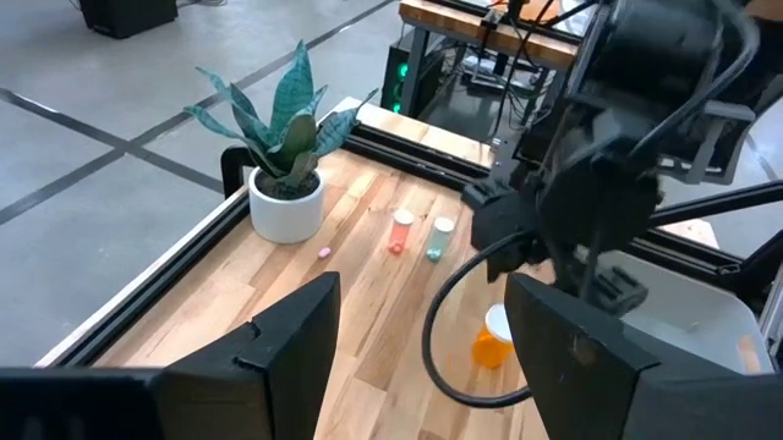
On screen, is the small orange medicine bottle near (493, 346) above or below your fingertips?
Below
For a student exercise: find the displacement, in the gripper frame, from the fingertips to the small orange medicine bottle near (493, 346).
Right by 9.9 centimeters, down by 22.2 centimeters, forward by 26.8 centimeters
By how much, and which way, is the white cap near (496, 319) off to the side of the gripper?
Right by 10.2 centimeters
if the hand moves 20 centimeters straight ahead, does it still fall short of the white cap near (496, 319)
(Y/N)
Y
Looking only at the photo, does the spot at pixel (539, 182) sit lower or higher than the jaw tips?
Higher
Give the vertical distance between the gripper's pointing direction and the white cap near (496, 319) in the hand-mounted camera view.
Down by 19.4 centimeters
